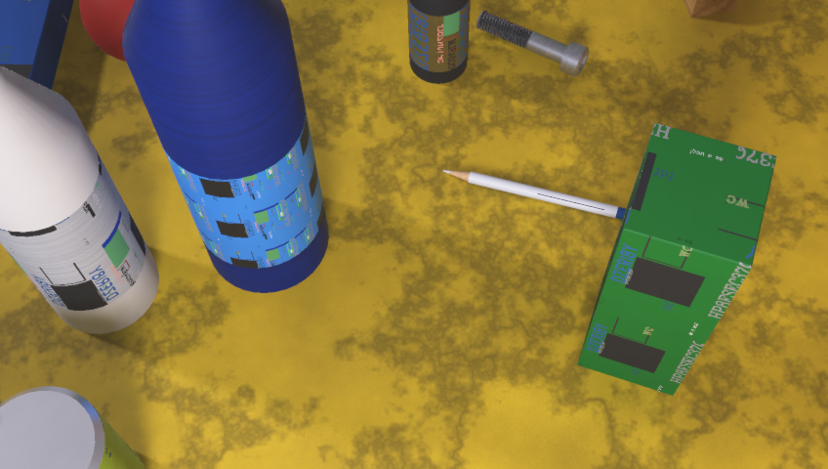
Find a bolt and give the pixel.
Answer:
(536, 42)

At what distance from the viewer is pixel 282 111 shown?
0.568m

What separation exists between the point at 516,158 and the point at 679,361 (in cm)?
21.3

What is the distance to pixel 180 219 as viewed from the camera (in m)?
0.759

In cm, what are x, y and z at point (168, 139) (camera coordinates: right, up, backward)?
(-13.6, 5.3, -57.2)

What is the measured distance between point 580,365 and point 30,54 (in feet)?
1.540

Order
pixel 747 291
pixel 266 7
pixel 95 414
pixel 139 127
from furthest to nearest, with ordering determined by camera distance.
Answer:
pixel 139 127 → pixel 747 291 → pixel 95 414 → pixel 266 7

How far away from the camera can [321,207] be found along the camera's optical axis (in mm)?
703

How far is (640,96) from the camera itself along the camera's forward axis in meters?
0.803

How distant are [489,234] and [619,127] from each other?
0.450 ft

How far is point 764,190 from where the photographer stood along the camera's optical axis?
537 millimetres

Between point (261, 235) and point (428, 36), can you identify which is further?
point (428, 36)

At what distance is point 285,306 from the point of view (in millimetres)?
724

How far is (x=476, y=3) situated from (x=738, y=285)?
1.305ft

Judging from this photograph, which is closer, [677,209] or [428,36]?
[677,209]

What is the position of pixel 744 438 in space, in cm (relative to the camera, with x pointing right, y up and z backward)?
(21.6, -13.3, -67.4)

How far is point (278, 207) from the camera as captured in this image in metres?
0.636

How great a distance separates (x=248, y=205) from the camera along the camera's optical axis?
62.0 centimetres
